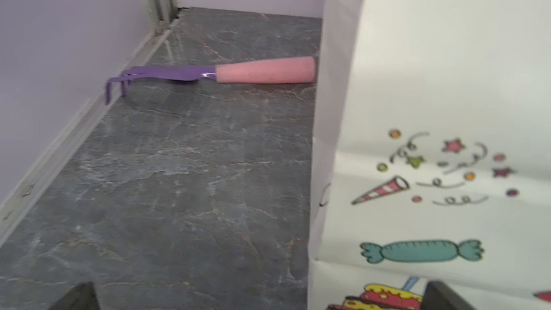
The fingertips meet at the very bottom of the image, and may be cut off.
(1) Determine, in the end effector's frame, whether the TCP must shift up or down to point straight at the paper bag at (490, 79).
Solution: It's up.
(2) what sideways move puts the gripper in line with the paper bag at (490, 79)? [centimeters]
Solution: My estimate is 5.8 cm right.
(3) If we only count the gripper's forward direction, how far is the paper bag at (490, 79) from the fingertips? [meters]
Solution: Around 0.014 m forward.
